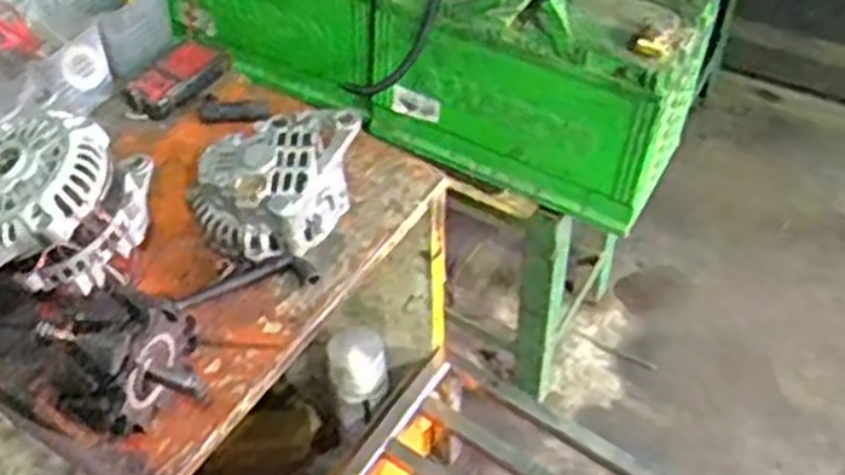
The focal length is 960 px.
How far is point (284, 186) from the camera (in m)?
0.851
